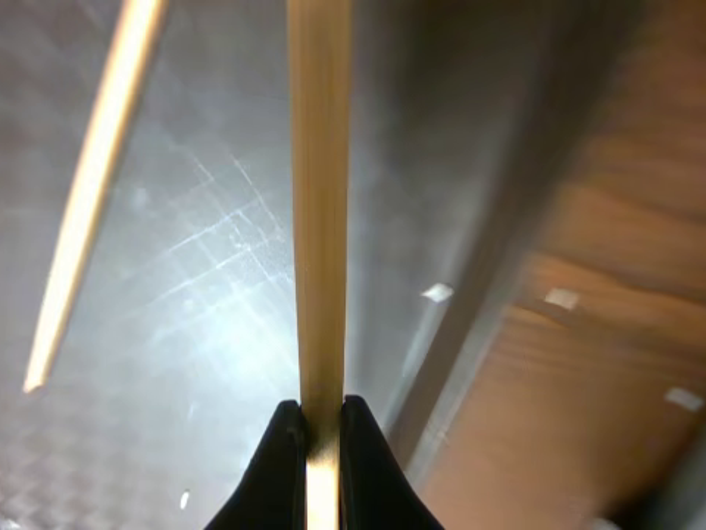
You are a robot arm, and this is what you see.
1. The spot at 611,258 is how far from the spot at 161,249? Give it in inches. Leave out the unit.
5.8
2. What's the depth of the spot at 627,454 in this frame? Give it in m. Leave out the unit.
0.194
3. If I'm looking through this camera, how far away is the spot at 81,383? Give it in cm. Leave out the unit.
18.1
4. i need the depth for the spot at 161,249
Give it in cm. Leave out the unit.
15.6
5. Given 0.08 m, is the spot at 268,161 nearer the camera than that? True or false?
false
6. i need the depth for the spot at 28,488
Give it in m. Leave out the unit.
0.207
